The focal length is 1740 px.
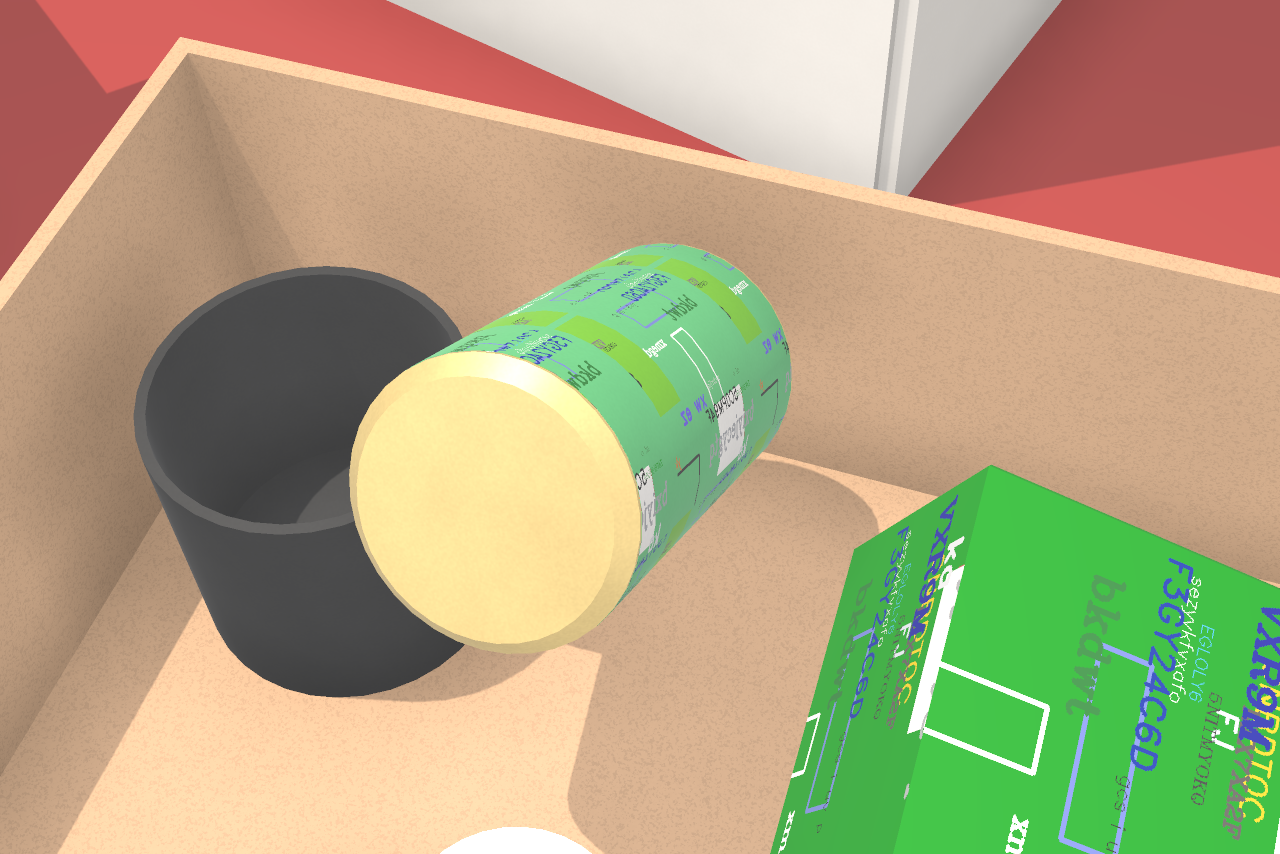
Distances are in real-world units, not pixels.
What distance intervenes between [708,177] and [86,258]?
0.164 m

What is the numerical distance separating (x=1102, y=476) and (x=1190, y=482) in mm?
24

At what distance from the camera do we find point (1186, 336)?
1.436 feet

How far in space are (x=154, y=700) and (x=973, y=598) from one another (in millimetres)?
258

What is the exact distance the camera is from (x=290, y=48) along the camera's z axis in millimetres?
659

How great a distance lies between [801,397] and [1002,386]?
62mm

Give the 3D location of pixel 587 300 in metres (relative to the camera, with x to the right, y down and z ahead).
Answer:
(-0.012, -0.028, 0.391)

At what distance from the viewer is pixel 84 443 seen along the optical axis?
0.478 metres

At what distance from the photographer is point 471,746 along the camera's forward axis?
1.574 ft

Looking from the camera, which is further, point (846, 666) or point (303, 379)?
point (303, 379)

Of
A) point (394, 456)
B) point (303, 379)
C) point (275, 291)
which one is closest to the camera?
point (394, 456)

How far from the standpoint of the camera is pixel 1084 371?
1.510 feet

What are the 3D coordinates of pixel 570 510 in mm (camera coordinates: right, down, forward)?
(-14, 17, 348)

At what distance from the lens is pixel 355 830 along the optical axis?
0.466 meters

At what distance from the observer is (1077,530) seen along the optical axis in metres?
0.349

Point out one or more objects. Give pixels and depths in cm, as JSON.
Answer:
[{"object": "mug", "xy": [282, 455], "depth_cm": 52.8}]

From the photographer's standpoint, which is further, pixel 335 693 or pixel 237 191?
pixel 237 191

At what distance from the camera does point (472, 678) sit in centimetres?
49.2
